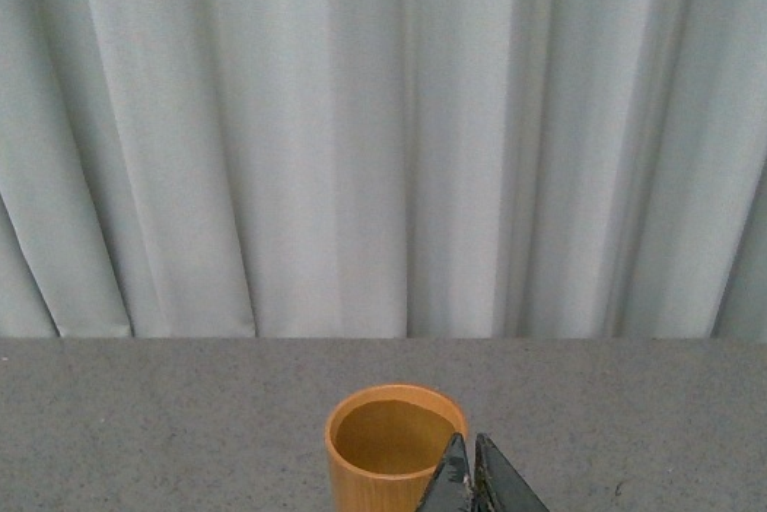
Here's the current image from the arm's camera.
For alignment with the holder at (385, 485), is a rightward move of the end effector required? (Y/N)
Answer: N
Quick check: fingertips to the holder at (385, 485), along the approach axis, how far?
Answer: The holder at (385, 485) is 14.6 centimeters ahead.
